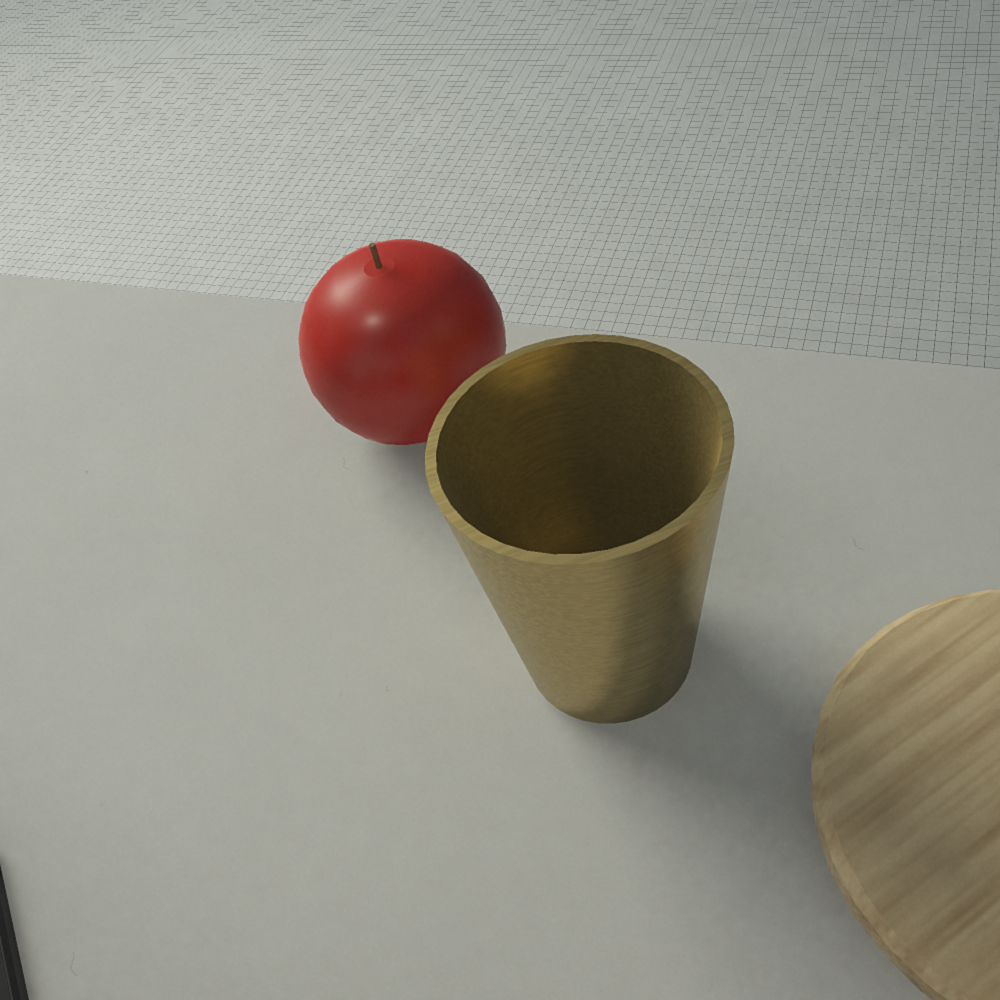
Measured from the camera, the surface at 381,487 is 0.407 meters away.
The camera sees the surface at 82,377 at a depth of 0.486 meters.
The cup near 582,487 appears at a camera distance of 0.324 meters.
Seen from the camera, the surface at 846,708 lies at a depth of 0.299 meters.
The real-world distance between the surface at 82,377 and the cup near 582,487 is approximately 0.287 meters.
